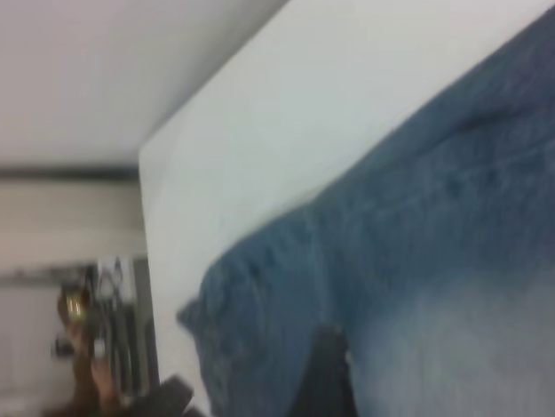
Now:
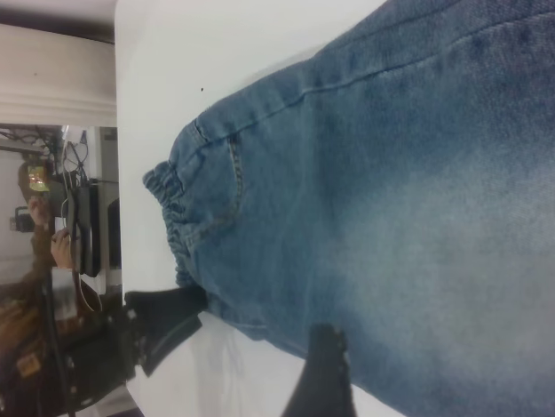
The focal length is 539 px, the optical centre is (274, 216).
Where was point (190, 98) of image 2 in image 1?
[212, 231]
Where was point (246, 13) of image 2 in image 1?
[254, 157]
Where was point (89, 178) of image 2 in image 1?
[124, 301]
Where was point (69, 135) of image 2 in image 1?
[104, 265]
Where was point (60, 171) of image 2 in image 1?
[97, 297]
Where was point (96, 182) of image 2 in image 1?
[131, 305]
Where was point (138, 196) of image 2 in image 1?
[172, 323]
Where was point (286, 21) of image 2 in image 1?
[289, 164]
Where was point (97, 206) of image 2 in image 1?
[134, 330]
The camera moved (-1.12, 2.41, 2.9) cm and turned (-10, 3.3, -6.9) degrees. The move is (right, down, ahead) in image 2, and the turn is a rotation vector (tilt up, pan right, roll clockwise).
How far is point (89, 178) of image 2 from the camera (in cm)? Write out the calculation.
In image 1: (124, 301)
Lens distortion: small
Corrected for the turn = (124, 301) rotated by (10, -3.3, 6.9) degrees = (88, 186)
Parallax in y = 186 - 178 = 8 px, too small to triangulate
Depth ~ 162.8 cm
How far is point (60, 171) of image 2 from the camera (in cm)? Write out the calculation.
In image 1: (97, 297)
Lens distortion: small
Corrected for the turn = (97, 297) rotated by (10, -3.3, 6.9) degrees = (60, 179)
Parallax in y = 179 - 171 = 8 px, too small to triangulate
Depth ~ 208.9 cm
